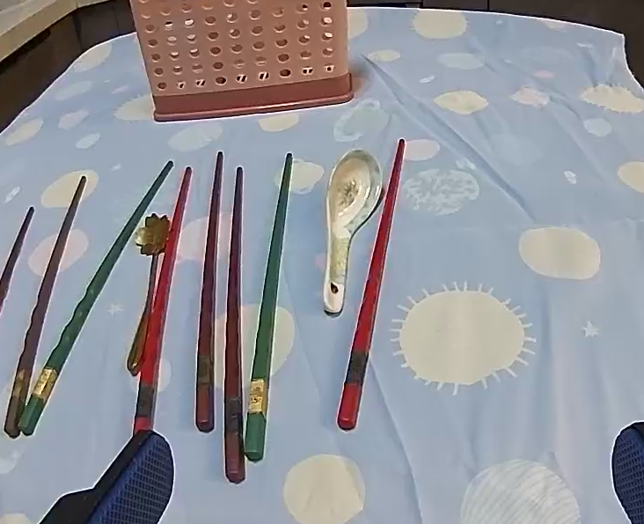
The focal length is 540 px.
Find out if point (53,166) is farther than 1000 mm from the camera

No

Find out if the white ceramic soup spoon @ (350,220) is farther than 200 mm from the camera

Yes

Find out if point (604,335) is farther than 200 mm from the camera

Yes

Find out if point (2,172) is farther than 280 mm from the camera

Yes

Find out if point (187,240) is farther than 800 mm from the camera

No

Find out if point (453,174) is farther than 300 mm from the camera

Yes

